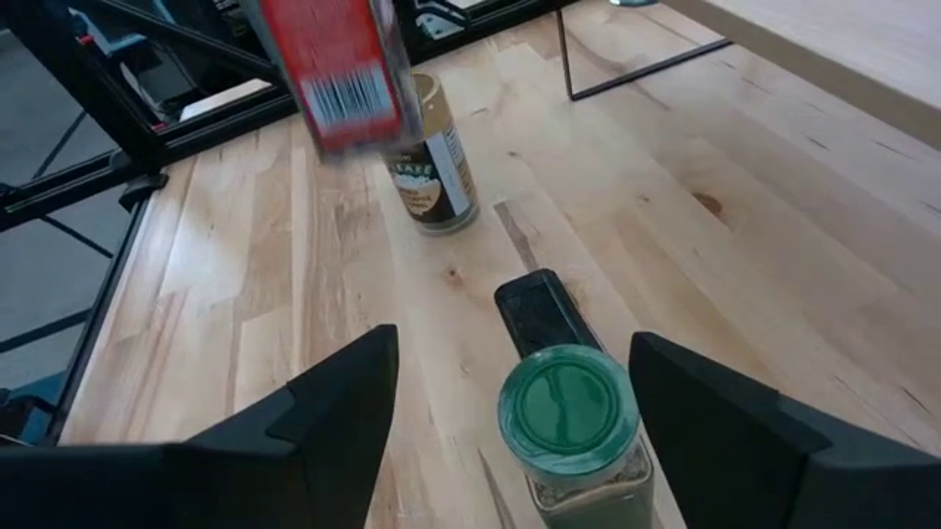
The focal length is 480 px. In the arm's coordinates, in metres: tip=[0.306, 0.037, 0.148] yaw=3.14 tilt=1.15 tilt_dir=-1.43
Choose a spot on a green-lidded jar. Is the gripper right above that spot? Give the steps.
Green-lidded jar: at (569, 416)
Spot straight below the gripper: (558, 442)
Error right in the image: about 0.005 m
Error up in the image: about 0.008 m
Image right, in the arm's axes = (cos(yaw), sin(yaw)) = (cos(3.14), sin(3.14)) = (-1.000, 0.002)
Image up, in the arm's axes = (-sin(yaw), cos(yaw)) = (-0.002, -1.000)
Move = error right * image right + error up * image up = 0.005 * (-1.000, 0.002) + 0.008 * (-0.002, -1.000) = (-0.005, -0.008) m
Target = tip + move = (0.306, 0.037) + (-0.005, -0.008) = (0.301, 0.029) m
Distance to move = sqrt((-0.005)^2 + (-0.008)^2) = 0.009 m
Lined up (within 0.02 m)? 0.009 < 0.02, so yes
